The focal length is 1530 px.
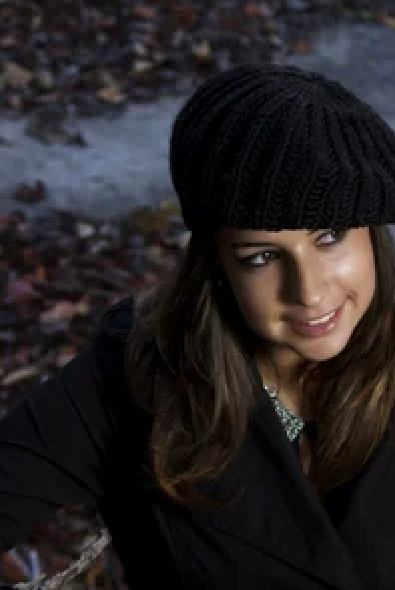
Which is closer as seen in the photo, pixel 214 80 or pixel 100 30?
pixel 214 80

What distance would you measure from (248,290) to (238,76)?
0.30 m

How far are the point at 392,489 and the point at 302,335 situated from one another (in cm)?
34

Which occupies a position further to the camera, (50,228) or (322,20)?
(322,20)

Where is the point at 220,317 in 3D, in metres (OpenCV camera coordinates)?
(0.03, 0.03, 2.30)

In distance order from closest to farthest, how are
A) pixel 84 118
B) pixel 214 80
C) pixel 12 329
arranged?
pixel 214 80, pixel 12 329, pixel 84 118

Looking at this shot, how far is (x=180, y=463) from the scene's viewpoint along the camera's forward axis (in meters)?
2.27

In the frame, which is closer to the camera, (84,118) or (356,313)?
(356,313)

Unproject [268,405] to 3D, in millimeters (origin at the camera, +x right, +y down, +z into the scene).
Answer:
(107, 168, 2314)

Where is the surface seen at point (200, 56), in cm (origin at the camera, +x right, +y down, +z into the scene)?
(2, -122, 798)

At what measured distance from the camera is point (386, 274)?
7.48ft

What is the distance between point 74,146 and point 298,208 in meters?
5.24

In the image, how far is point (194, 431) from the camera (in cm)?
228

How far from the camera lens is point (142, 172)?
696cm

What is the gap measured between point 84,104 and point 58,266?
169 centimetres

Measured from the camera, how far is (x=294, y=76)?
2106 mm

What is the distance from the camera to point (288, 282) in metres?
2.14

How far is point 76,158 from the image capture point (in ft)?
23.2

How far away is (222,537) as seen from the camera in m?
2.30

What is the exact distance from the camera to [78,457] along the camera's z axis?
2.37 metres

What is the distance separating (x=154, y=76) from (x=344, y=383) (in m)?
5.68

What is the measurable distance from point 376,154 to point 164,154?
5.14m

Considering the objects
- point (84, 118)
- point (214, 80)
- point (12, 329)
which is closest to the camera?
point (214, 80)
